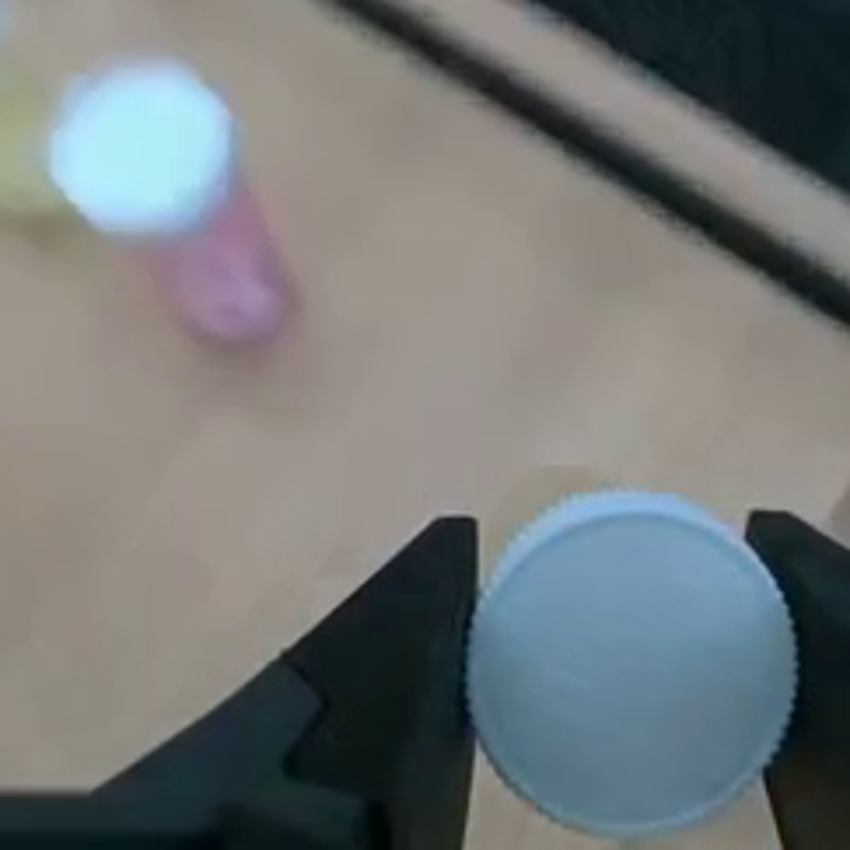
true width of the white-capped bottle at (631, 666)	25 millimeters
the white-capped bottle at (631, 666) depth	88 millimeters
